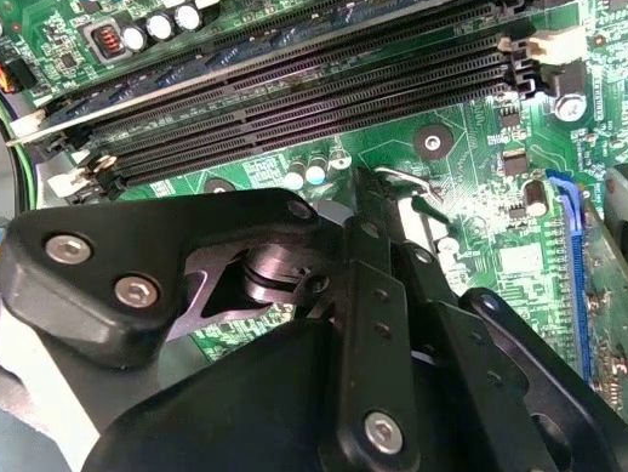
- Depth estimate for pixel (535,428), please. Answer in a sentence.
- The distance between the camera and pixel (535,428) comes out to 76 mm.
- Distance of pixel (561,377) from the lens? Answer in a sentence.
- Relative to the camera, pixel (561,377) sits at a depth of 97 mm.
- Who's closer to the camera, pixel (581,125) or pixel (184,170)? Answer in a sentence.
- Weighing pixel (581,125) against pixel (184,170) for camera distance, the nearer is pixel (581,125).
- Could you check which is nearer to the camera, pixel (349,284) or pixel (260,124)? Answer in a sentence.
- Between pixel (349,284) and pixel (260,124), the one closer to the camera is pixel (349,284).
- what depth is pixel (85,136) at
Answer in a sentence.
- The scene depth at pixel (85,136) is 157 mm.
